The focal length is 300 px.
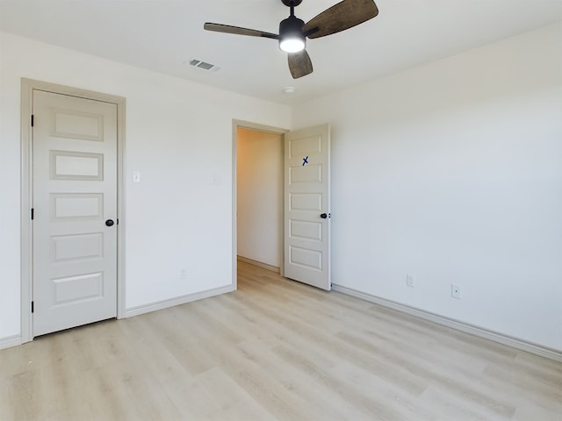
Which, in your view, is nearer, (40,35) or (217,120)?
(40,35)

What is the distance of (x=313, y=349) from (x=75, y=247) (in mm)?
2296

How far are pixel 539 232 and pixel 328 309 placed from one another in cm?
197

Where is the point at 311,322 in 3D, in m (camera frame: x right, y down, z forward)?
(0.30, 1.09, 2.93)

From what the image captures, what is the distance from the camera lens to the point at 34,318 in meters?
2.56

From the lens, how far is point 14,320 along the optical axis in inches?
97.0

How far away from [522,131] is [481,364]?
1.84 metres

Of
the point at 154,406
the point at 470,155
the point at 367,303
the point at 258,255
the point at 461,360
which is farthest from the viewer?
the point at 258,255

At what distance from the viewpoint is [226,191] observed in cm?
380

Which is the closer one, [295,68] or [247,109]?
[295,68]

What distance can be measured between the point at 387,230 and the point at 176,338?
239 cm

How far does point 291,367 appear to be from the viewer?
7.11 ft

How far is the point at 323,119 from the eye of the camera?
157 inches

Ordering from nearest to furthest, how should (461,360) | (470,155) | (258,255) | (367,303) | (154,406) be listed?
(154,406), (461,360), (470,155), (367,303), (258,255)

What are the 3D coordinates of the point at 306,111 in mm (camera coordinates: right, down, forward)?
(364, -1389, 4227)

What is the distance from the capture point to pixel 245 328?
2795 millimetres

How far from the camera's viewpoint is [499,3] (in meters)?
2.02

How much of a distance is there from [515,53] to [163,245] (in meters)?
3.68

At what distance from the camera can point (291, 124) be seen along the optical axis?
446 centimetres

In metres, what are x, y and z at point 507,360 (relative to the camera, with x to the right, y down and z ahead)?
(1.71, 1.13, 2.26)

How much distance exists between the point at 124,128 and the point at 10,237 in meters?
1.32

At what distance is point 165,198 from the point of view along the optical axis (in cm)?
328
